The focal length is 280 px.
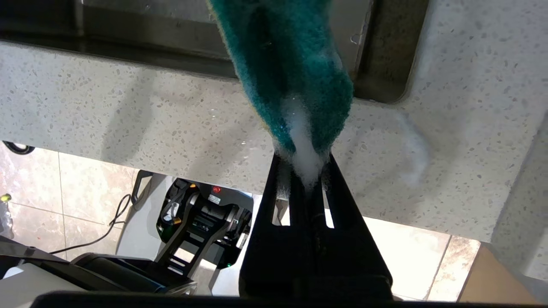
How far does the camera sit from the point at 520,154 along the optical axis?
220 mm

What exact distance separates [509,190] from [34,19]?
0.623 metres

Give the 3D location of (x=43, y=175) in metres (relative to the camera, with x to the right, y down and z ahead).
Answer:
(-1.196, 0.104, 1.408)

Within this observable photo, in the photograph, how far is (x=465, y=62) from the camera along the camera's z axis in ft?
0.689

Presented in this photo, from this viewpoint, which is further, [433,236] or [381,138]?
[433,236]

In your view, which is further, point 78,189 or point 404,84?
point 78,189

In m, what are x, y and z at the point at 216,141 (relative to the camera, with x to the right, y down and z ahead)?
(-0.055, -0.013, 0.259)

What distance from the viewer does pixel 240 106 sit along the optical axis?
247 mm

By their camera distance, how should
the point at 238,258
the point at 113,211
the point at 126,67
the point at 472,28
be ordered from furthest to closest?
the point at 113,211 > the point at 238,258 > the point at 126,67 > the point at 472,28

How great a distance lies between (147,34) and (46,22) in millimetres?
144

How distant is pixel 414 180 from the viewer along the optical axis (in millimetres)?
241

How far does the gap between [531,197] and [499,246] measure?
0.167 feet

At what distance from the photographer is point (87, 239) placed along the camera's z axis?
146.3 cm

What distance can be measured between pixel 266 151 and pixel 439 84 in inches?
6.03

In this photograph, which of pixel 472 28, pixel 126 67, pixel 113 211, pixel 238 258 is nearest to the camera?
pixel 472 28

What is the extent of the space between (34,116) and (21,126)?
0.022 metres

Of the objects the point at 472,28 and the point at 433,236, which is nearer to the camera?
the point at 472,28

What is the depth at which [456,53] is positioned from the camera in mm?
209

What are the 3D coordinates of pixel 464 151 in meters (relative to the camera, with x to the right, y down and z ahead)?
(0.157, -0.003, 0.227)

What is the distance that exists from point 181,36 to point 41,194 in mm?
1519

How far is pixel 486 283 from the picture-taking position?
1055 mm

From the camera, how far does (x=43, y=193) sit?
143.6 cm

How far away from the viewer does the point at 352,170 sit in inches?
9.74
